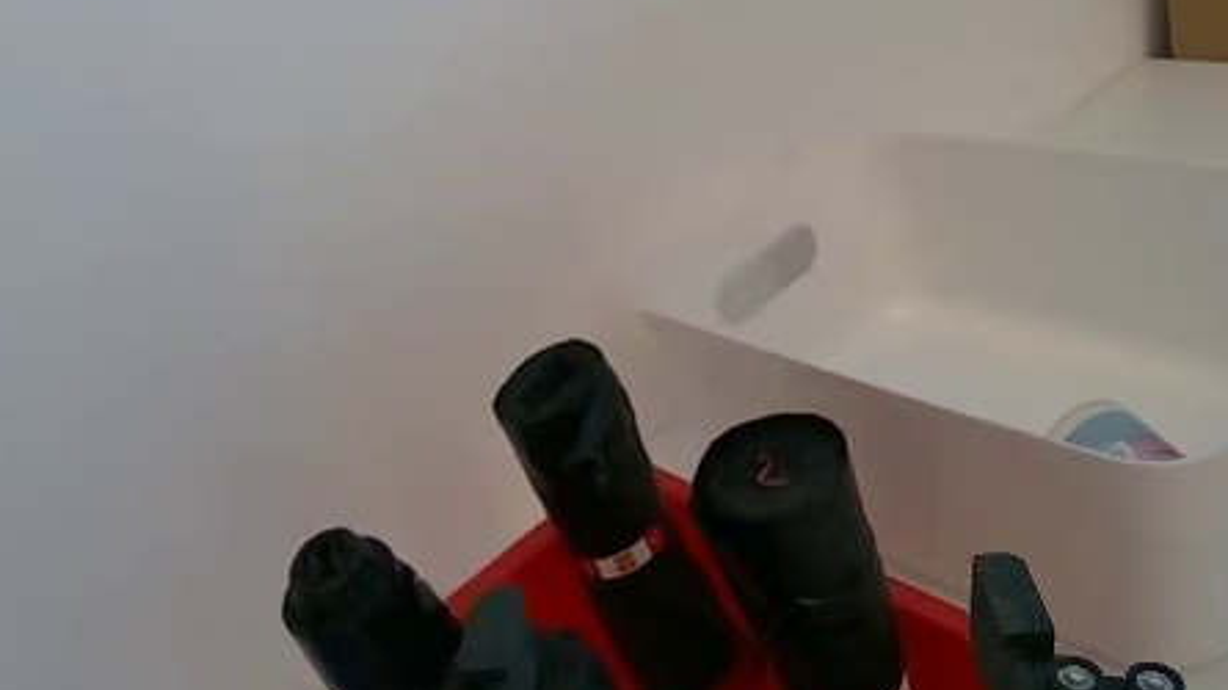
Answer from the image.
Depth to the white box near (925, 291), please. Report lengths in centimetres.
64.1 cm
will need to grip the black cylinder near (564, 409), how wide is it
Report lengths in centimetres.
3.6 cm
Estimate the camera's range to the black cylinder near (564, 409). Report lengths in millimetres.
368 mm
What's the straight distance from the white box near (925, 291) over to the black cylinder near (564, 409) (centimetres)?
32.6 cm
